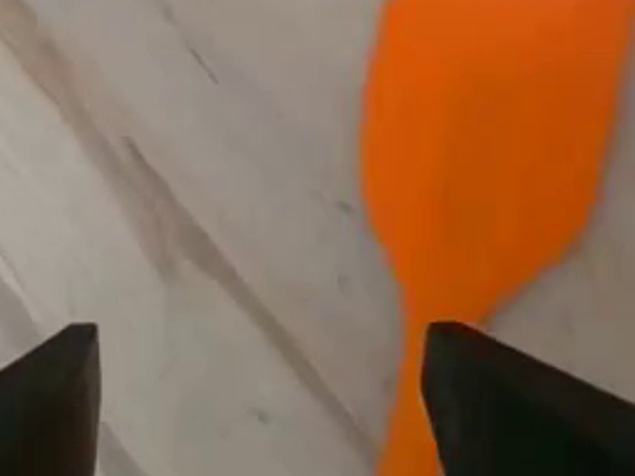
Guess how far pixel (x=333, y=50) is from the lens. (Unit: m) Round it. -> The camera is 0.15 m from pixel (x=333, y=50).
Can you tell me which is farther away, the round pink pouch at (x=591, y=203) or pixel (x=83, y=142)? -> I can't answer that: there isn't a round pink pouch in the photo.
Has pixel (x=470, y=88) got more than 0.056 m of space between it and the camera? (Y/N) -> Y
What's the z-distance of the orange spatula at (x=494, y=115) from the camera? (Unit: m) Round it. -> 0.14 m.
